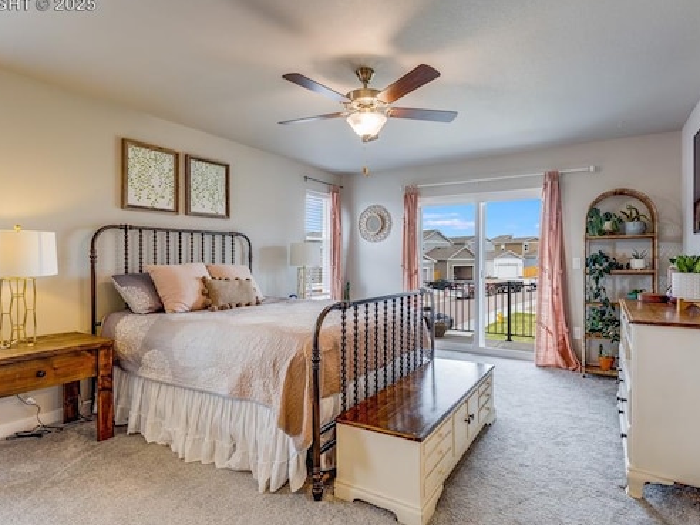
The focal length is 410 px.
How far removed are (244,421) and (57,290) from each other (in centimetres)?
192

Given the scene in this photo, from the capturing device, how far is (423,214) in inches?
221

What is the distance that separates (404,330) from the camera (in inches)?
120

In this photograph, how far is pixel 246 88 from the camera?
3.12m

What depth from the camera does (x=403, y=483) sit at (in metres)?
1.91

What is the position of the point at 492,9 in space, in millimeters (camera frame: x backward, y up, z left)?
(-2052, 1306, -744)

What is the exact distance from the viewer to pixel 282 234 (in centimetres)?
526

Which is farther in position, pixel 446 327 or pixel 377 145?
pixel 446 327

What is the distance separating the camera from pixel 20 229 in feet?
9.30

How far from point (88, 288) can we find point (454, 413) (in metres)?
3.00

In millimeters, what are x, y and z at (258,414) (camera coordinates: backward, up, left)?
(-2377, -880, 520)

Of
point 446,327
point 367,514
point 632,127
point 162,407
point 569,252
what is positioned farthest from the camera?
point 446,327

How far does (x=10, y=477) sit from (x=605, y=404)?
4169mm

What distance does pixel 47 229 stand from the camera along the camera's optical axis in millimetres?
3188

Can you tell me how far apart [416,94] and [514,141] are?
1.74 metres

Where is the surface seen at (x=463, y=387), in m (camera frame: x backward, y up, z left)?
(-2.56, -0.81, -0.74)

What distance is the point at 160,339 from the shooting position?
2866mm

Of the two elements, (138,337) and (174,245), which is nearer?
(138,337)

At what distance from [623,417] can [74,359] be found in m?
3.57

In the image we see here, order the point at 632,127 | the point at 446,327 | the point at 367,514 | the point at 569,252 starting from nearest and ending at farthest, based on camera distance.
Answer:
1. the point at 367,514
2. the point at 632,127
3. the point at 569,252
4. the point at 446,327

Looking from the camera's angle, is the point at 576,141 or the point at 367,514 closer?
the point at 367,514

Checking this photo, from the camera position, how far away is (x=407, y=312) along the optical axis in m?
3.10

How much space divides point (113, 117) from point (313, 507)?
11.1ft
